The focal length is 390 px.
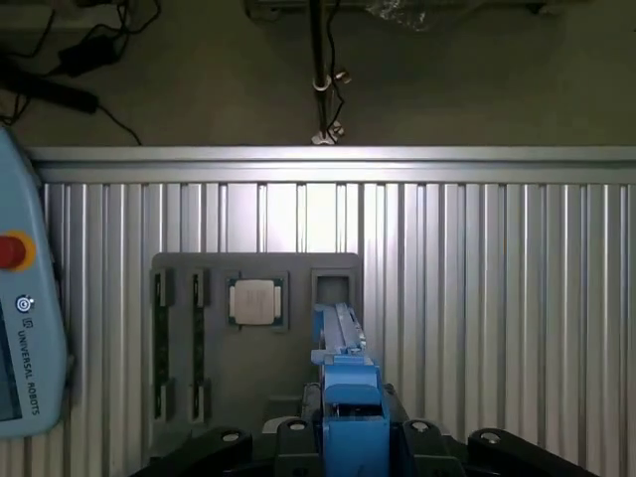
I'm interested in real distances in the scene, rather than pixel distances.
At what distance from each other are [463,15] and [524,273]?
111.2cm

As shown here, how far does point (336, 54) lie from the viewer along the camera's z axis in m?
1.203

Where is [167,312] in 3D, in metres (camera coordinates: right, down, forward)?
(-0.146, 0.068, 0.381)

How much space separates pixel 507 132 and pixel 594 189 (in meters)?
0.901

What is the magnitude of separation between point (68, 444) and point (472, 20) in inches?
55.61

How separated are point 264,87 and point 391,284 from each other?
1.023 metres

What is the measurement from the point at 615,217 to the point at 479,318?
169 millimetres

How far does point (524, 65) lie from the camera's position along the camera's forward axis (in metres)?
1.194

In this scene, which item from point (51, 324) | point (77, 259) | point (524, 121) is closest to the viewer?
point (51, 324)

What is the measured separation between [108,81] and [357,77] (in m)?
0.791

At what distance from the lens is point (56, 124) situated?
4.081ft

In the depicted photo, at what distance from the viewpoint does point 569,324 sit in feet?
1.252

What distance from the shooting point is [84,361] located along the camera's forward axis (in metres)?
0.389

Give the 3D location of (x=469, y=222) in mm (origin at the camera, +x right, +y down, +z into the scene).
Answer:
(151, -21, 386)

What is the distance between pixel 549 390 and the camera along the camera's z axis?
1.248 feet

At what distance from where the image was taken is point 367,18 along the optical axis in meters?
1.203

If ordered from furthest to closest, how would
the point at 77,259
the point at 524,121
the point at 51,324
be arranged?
the point at 524,121, the point at 77,259, the point at 51,324

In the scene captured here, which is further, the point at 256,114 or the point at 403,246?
the point at 256,114

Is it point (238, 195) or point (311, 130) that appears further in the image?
point (311, 130)

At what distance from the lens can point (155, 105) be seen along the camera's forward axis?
48.60 inches

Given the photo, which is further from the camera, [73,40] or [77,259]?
[73,40]

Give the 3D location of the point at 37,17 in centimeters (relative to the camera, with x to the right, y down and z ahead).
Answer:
(-89.5, -72.2, 123.9)

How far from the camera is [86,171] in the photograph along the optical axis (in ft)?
1.291
